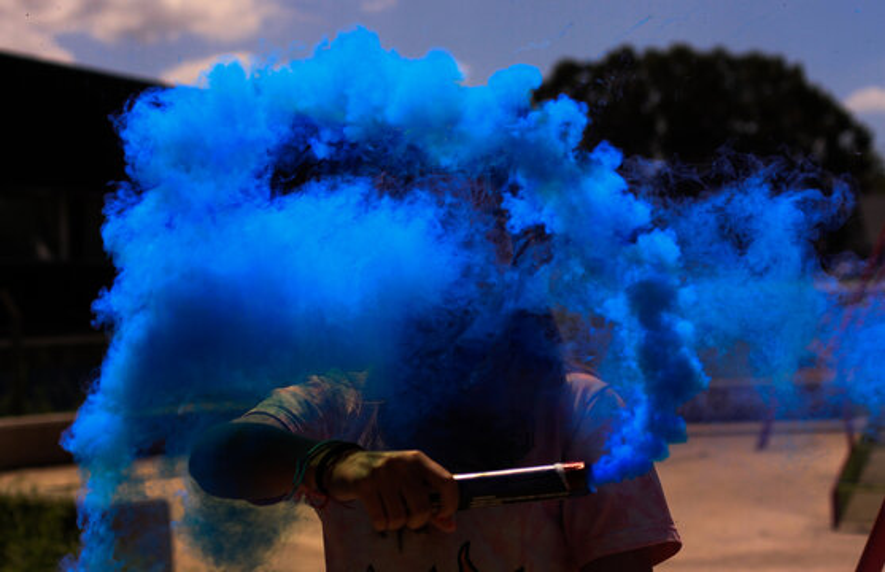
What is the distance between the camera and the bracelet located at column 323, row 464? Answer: Approximately 1088 mm.
